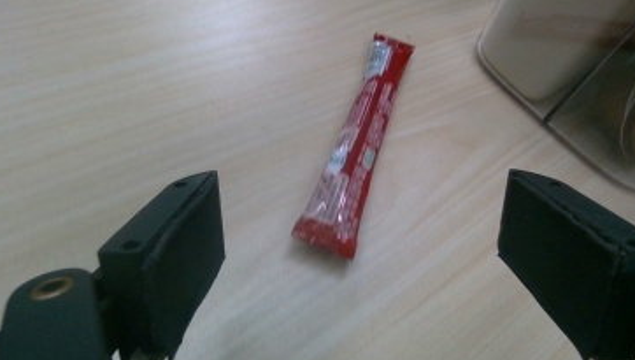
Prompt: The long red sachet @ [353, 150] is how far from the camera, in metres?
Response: Somewhere near 0.181 metres.

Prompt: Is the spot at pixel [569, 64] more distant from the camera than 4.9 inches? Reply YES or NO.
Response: YES

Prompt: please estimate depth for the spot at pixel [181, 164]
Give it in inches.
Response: It's roughly 6.9 inches from the lens.

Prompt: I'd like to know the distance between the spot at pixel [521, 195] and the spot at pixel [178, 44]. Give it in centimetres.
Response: Best guess: 20.1 centimetres.

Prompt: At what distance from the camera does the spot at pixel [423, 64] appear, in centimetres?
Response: Approximately 24.2 centimetres.

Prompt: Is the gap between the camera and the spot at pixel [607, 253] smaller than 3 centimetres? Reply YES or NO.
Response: NO

